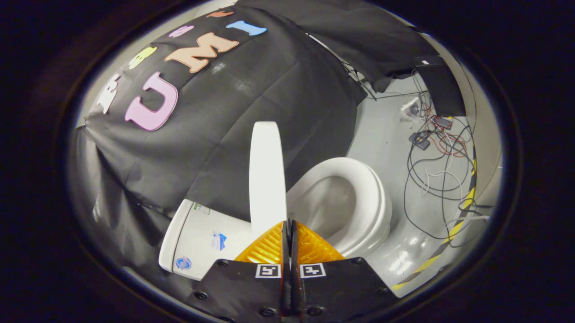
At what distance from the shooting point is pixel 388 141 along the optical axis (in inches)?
27.72

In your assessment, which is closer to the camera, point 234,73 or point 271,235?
point 271,235

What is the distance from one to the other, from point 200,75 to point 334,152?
88.7cm

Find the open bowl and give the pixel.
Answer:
(328, 202)

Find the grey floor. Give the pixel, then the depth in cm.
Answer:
(386, 134), 74.0 cm

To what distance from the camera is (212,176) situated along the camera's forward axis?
0.616 metres

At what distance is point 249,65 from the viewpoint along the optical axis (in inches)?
20.74

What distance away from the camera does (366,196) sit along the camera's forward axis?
0.241 meters

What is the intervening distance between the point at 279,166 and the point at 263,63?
735mm

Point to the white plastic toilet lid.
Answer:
(268,174)

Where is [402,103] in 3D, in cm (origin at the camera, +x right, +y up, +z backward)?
(81.7, 53.9, -74.4)

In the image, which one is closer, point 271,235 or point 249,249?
point 249,249

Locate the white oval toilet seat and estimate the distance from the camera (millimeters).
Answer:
[364,184], 257 millimeters

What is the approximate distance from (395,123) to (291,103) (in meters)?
0.671

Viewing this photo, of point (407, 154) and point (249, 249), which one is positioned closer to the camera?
point (249, 249)

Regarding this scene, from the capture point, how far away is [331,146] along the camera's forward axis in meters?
0.833

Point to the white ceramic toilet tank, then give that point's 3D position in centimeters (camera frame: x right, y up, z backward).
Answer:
[197, 242], at (-25.7, -23.6, -29.2)

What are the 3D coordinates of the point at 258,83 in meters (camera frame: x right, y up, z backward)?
(-0.155, 0.456, -0.576)

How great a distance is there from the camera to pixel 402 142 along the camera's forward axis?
62.7cm

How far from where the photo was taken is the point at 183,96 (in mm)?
450

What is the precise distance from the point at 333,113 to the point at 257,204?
2.713 feet

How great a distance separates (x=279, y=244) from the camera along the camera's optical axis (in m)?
0.098
